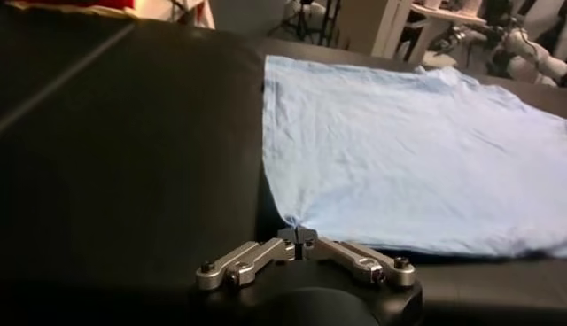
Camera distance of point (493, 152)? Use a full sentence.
From the viewpoint of this photo, point (493, 152) is 42.2 cm away.
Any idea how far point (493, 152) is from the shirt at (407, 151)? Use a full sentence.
The actual distance between point (493, 152) and the shirt at (407, 151) is close to 14.9 cm.
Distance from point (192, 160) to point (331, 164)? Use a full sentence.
The vector from point (331, 164) to point (192, 160) has a length of 15.4 cm.
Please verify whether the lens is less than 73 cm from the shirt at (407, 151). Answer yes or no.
Yes.
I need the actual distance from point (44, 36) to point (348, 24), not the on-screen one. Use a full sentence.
Between point (44, 36) and point (348, 24), the distance is 157.2 cm.
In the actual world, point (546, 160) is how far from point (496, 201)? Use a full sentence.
As the crow flies, point (546, 160) to point (496, 201) is 18.1 cm.
